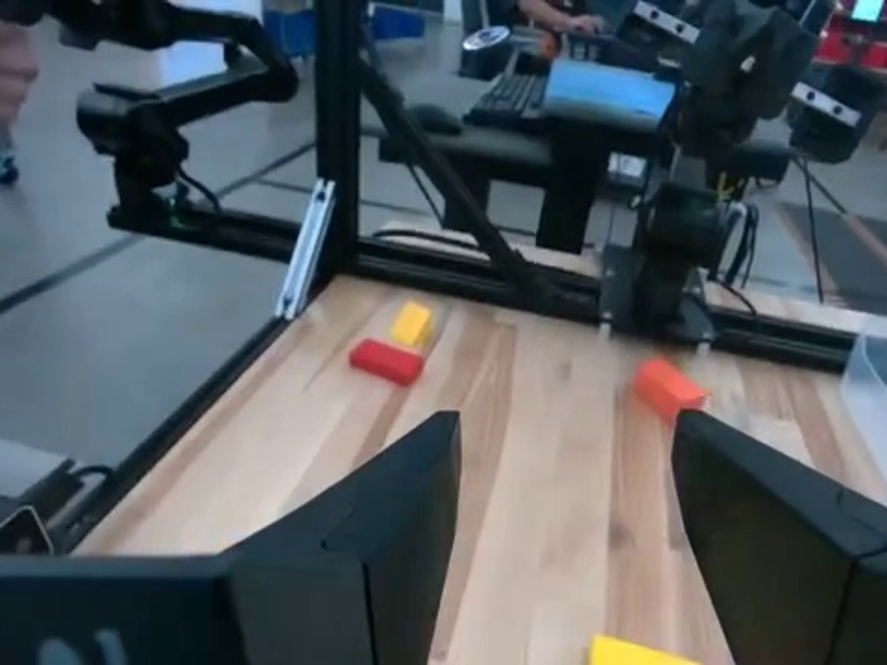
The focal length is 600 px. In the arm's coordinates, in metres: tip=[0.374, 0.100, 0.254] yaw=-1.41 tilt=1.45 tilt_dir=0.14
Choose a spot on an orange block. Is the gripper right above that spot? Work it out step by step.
Orange block: pixel (668, 385)
Where the gripper would land: below the image
Offset right in the image: about 0.154 m
Offset up in the image: about 0.368 m
Image right, in the arm's axes = (cos(yaw), sin(yaw)) = (cos(-1.41), sin(-1.41)) = (0.160, -0.987)
Image up, in the arm's axes = (-sin(yaw), cos(yaw)) = (0.987, 0.160)
Move = offset right * image right + offset up * image up = 0.154 * (0.160, -0.987) + 0.368 * (0.987, 0.160) = (0.388, -0.093) m
New position = tip + move = (0.374, 0.100) + (0.388, -0.093) = (0.762, 0.007) m
Distance to move = sqrt(0.388^2 + (-0.093)^2) = 0.399 m
Lined up (within 0.02 m)? 0.399 >= 0.02, so no
